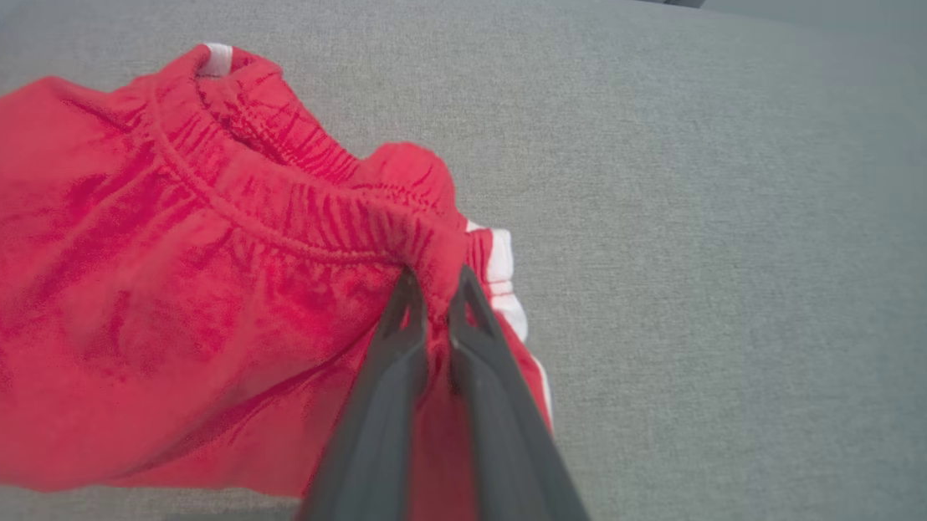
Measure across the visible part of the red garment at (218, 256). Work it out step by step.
Real span ≈ 16.2 cm
Edges: (197, 486), (237, 49)
Span in the image = √((237 - 197)² + (486 - 49)²) = 439 px
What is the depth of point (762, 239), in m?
0.22
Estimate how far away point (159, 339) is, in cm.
13.3
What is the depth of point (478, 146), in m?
0.21
